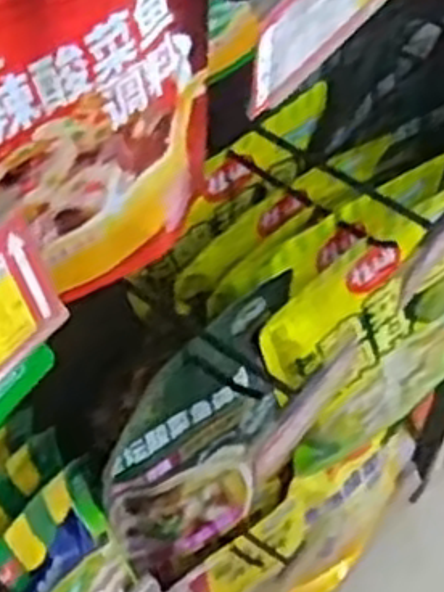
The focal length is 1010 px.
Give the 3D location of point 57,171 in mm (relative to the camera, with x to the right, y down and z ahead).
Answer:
(-81, -62, 498)

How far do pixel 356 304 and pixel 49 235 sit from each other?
10.99 inches

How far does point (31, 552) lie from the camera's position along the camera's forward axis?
611mm

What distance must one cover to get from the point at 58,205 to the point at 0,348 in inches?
10.58

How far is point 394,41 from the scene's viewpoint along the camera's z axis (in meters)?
0.851

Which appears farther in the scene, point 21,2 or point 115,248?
point 115,248

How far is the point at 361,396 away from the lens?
0.804 meters

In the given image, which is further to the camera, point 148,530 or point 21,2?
point 148,530

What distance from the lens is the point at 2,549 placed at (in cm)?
60.2

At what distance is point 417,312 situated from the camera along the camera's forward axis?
791 millimetres

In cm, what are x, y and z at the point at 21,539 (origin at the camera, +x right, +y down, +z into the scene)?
(-11.7, 14.2, 59.7)

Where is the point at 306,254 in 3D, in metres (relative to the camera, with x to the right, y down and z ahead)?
(0.059, -0.029, 0.702)

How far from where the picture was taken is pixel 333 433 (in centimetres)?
81.0

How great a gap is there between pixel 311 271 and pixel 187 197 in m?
0.144

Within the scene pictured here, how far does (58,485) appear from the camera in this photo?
0.630 m

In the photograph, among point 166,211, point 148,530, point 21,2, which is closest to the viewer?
point 21,2

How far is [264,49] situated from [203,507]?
21.41 inches

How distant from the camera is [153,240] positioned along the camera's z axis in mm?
592

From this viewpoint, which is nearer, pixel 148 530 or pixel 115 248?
pixel 115 248

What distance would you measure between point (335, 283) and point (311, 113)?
0.148m

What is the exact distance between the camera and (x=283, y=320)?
0.703 meters

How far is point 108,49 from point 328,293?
28.9 centimetres

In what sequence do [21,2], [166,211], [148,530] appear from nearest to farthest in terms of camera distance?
[21,2]
[166,211]
[148,530]
